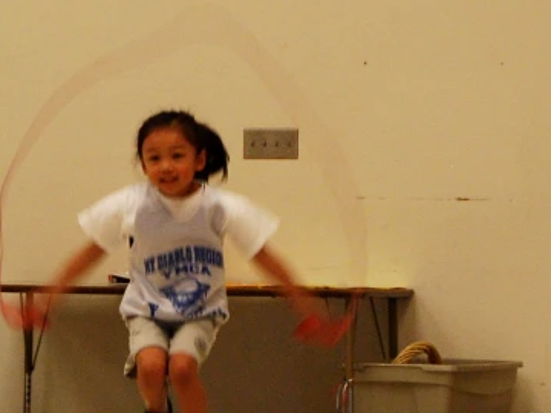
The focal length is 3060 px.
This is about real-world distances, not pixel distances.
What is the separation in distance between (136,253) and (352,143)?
14.9ft

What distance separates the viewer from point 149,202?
326 inches

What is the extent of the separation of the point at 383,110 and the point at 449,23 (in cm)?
45

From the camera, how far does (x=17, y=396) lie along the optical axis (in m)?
13.1

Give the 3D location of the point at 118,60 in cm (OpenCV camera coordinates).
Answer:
(-66, -62, 1299)

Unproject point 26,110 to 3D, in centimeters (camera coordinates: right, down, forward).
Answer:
(-107, -41, 1312)

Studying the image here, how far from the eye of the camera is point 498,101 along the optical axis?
12.8m

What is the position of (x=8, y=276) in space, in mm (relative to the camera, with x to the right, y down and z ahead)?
(-1146, 299, 13125)

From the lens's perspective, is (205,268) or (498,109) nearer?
(205,268)

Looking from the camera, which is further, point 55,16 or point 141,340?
point 55,16

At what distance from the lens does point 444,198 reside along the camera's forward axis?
41.8ft

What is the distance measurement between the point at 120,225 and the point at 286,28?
4.73 m

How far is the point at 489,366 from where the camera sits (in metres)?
11.9

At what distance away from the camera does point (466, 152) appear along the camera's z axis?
12761 millimetres

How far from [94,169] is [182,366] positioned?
527 centimetres

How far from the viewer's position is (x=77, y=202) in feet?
42.7

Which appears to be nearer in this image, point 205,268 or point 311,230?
point 205,268

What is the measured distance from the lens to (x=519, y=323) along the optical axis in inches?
499

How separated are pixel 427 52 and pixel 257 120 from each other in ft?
2.50

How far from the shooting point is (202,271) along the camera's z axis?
8.22 meters

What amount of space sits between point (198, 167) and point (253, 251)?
1.10ft
